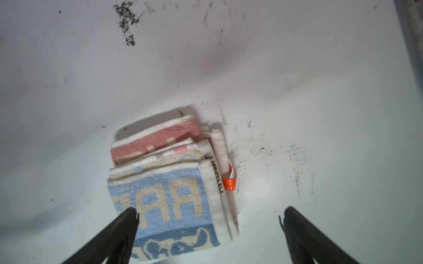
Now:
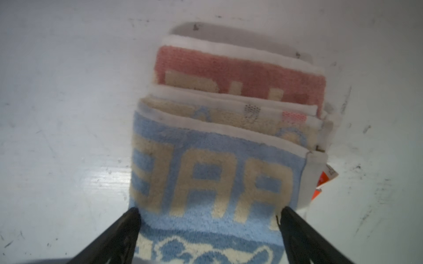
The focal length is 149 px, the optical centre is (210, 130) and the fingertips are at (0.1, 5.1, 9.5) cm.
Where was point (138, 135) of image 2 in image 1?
[111, 196]
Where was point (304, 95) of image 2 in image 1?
[184, 134]
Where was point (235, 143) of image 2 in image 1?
[159, 177]
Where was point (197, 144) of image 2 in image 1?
[140, 187]
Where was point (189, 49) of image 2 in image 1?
[121, 145]
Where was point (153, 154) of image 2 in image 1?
[120, 202]
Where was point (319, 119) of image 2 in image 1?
[196, 142]
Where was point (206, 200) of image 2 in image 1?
[156, 213]
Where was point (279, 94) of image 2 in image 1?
[173, 140]
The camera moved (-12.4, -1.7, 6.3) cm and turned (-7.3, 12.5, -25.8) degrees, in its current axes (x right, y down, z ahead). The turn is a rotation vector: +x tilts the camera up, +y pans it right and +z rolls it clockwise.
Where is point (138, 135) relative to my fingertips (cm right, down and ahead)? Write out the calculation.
In image 1: (111, 196)
Lens distortion: small
Corrected for the turn = (111, 196) rotated by (7.3, -12.5, 25.8) degrees = (41, 121)
Parallax in x = 41 - 138 = -97 px
Pixels from centre = 41 - 210 = -169 px
Depth = (focal length · move right - pixels from centre · move ahead) / parallax = (149 · (-12.4) - (-169) · 6.3) / (-97) = (-1847.6 - (-1064.7)) / (-97) = -782.9 / (-97) = 8.1 cm
Right of the camera = (x - centre x) · depth / focal length = (138 - 210) · 8.1 / 149 = -3.9 cm
Down from the camera = (y - centre y) · depth / focal length = (135 - 130) · 8.1 / 149 = 0.3 cm
From the fingertips = (right, down, depth) - fingertips = (-3.9, 0.3, 8.1) - (0.1, 5.1, 9.5) = (-4.0, -4.8, -1.4) cm
Is that point where the fingertips would close? no
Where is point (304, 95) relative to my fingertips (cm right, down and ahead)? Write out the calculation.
In image 1: (184, 134)
Lens distortion: small
Corrected for the turn = (184, 134) rotated by (7.3, -12.5, 25.8) degrees = (155, 95)
Parallax in x = 155 - 304 = -149 px
Pixels from centre = 155 - 210 = -55 px
Depth = (focal length · move right - pixels from centre · move ahead) / parallax = (149 · (-12.4) - (-55) · 6.3) / (-149) = (-1847.6 - (-346.5)) / (-149) = -1501.1 / (-149) = 10.1 cm
Right of the camera ≈ 6.5 cm
Down from the camera ≈ -2.2 cm
From the fingertips = (right, down, depth) - fingertips = (6.5, -2.2, 10.1) - (0.1, 5.1, 9.5) = (6.4, -7.3, 0.6) cm
Is that point where the fingertips would close? no
